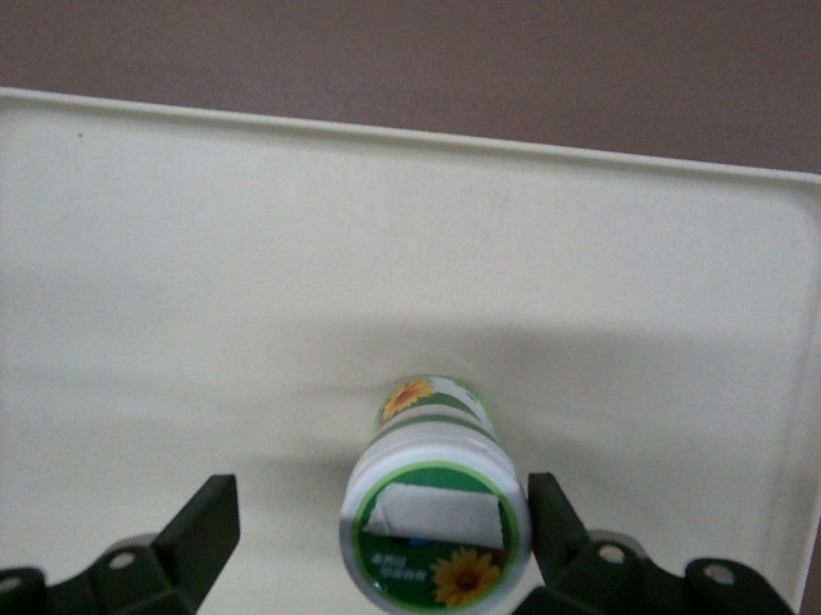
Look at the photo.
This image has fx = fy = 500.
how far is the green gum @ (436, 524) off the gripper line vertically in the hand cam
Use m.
down: 0.004m
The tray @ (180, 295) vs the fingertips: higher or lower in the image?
higher
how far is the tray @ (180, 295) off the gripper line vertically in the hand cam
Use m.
up: 0.051m
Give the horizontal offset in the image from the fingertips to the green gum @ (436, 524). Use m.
right: 0.015m
